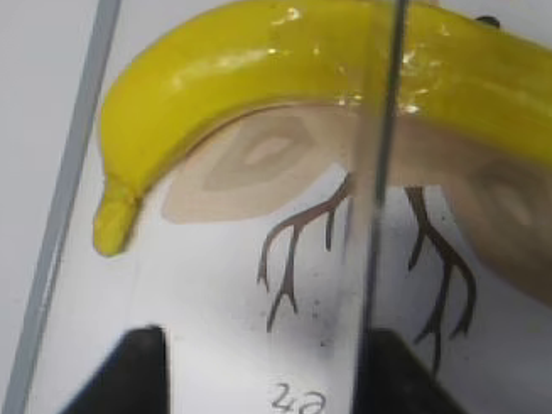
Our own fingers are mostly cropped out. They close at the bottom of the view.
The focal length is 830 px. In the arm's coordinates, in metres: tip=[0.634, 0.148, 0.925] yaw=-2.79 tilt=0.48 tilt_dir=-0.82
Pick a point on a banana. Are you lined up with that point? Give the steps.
Banana: pixel (260, 53)
Going straight down, the gripper lands at: (344, 312)
Gap right in the image ≈ -0.022 m
Gap up in the image ≈ 0.078 m
Image right, in the arm's axes = (cos(yaw), sin(yaw)) = (cos(-2.79), sin(-2.79)) = (-0.939, -0.344)
Image up, in the arm's axes = (-sin(yaw), cos(yaw)) = (0.344, -0.939)
Move = gap right × image right + gap up × image up = -0.022 × (-0.939, -0.344) + 0.078 × (0.344, -0.939) = (0.047, -0.066) m
Target = tip + move = (0.634, 0.148) + (0.047, -0.066) = (0.681, 0.082) m
Distance to move = √(0.047² + (-0.066)²) = 0.081 m
Lined up (within 0.02 m)? 0.081 ≥ 0.02, so no
